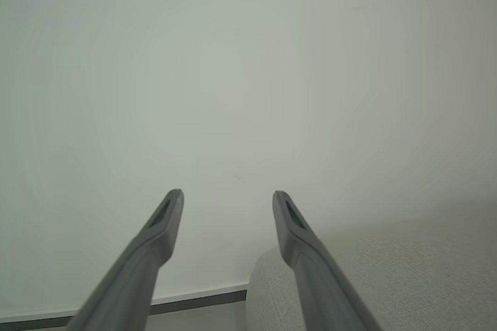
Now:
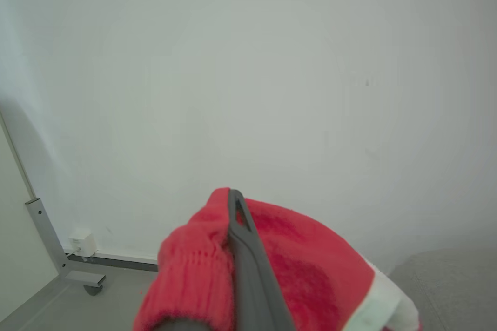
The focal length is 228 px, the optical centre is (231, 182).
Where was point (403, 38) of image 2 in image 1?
[243, 90]
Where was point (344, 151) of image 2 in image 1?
[215, 178]
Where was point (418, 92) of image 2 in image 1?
[260, 130]
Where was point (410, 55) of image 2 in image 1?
[250, 103]
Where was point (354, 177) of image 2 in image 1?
[227, 198]
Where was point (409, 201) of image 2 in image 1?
[270, 213]
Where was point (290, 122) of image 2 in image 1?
[167, 156]
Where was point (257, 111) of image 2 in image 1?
[135, 146]
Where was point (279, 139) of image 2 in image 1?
[159, 171]
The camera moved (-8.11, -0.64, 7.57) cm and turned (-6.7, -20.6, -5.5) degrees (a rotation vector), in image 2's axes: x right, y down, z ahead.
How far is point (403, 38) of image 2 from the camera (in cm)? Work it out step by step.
Same point in image 1: (243, 90)
Lens distortion: too large to triangulate
Depth by eye ≈ 43.4 cm
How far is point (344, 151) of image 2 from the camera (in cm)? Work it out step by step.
Same point in image 1: (215, 178)
Lens distortion: small
Corrected for the turn = (215, 178) rotated by (6.7, 20.6, 5.5) degrees = (301, 153)
Disparity in x = 301 − 344 = -43 px
Pixels from centre = 301 − 231 = 70 px
Depth = (focal length × move right − pixels from centre × move ahead) / disparity = (228 × (-8.11) − 70 × 7.57) / (-43) = (-1849.08 − 529.9) / (-43) = -2378.98 / (-43) = 55.3 cm
